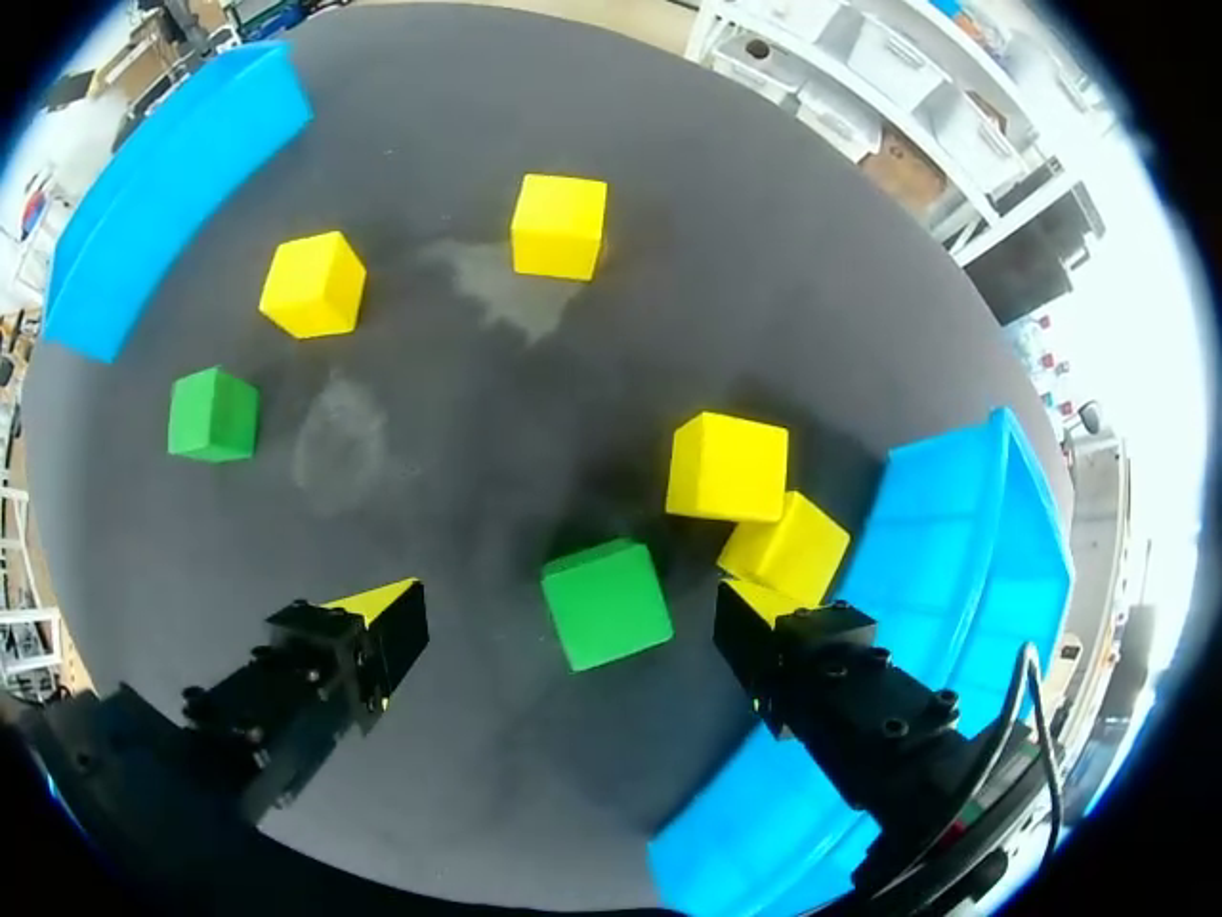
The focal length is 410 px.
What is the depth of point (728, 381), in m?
0.145
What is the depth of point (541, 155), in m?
0.157
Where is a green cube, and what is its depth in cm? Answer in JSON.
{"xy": [606, 602], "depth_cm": 9.9}
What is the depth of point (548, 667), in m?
0.123
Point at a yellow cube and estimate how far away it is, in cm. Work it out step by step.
Pixel: (728, 467)
Opposite edges: (723, 521), (735, 416)
Size in the image = √((735 − 723)² + (521 − 416)²) = 106 px
Real size ≈ 3.0 cm
Distance from the camera = focal length × real size ÷ size in the image = 410 × 3.0 ÷ 106 = 11.6 cm
